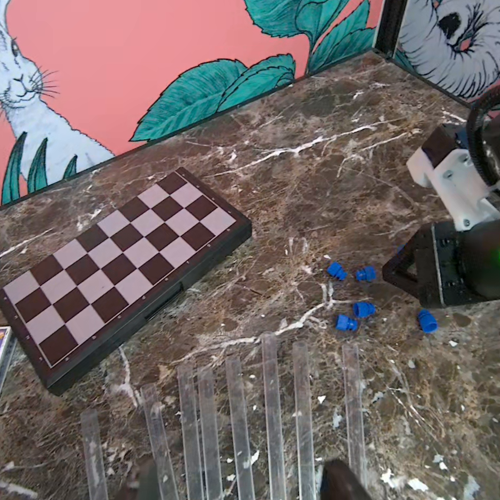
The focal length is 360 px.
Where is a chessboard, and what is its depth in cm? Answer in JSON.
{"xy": [77, 304], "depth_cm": 39.8}
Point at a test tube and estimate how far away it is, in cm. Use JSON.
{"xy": [152, 405], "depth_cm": 35.9}
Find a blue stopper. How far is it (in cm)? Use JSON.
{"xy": [426, 320], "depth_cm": 37.7}
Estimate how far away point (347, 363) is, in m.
0.370
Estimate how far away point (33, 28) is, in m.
0.453
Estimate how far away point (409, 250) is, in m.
0.348
